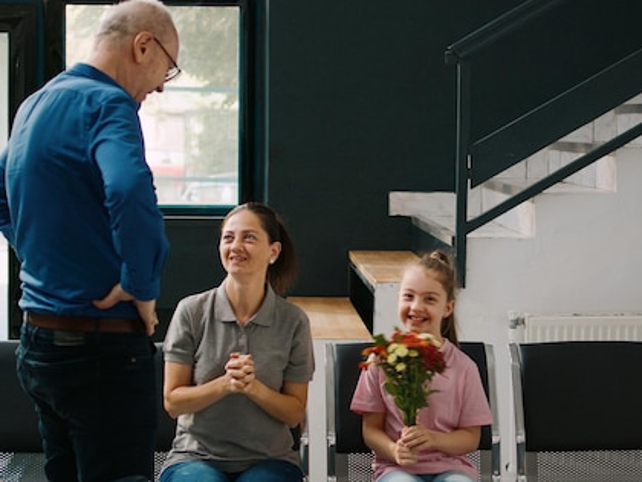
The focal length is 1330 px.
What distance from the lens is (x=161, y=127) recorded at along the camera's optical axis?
6.52 m

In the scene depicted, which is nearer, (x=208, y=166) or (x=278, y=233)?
(x=278, y=233)

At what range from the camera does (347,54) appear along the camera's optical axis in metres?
6.29

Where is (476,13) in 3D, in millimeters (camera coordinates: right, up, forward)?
(739, 1085, 6333)

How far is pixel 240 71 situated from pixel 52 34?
2.99 feet

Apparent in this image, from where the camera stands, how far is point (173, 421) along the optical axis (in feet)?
12.2

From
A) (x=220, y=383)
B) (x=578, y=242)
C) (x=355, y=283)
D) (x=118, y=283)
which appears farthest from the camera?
(x=355, y=283)

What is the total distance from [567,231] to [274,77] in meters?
1.75

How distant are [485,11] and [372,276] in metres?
1.75

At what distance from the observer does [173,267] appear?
6.40 meters

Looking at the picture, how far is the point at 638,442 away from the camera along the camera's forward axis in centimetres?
386

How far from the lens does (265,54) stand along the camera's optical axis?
6.33 metres

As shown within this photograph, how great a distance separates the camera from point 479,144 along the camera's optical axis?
5.58m

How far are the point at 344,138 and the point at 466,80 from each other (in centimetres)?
150

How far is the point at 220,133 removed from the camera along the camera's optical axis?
6528 mm

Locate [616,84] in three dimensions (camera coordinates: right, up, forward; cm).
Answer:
(121, 64, 543)

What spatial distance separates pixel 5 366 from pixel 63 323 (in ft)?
2.59

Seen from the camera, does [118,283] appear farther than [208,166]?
No

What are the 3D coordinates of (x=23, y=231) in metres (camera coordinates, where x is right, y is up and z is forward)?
(-0.66, 0.02, 2.95)

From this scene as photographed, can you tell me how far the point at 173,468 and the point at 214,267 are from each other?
294 cm

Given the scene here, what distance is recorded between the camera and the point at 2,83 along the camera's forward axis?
639 centimetres

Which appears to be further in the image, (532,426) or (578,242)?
(578,242)

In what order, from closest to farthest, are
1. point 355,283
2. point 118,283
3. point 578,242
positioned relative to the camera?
point 118,283 → point 578,242 → point 355,283
